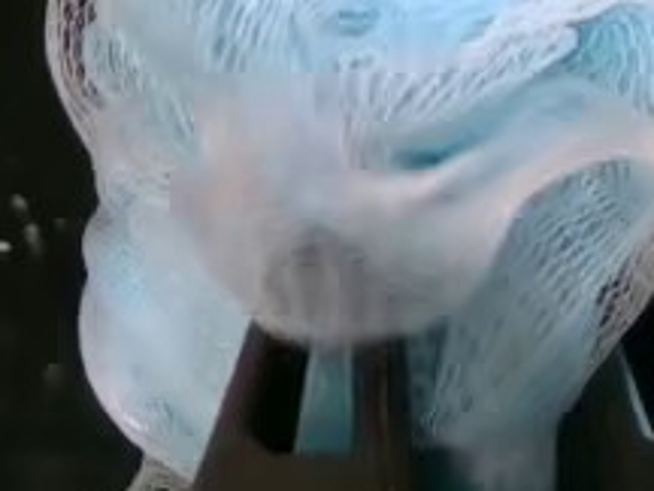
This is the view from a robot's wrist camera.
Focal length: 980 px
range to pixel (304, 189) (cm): 9.6
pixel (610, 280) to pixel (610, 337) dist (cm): 0.5
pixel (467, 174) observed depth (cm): 9.2
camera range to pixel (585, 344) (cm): 9.1
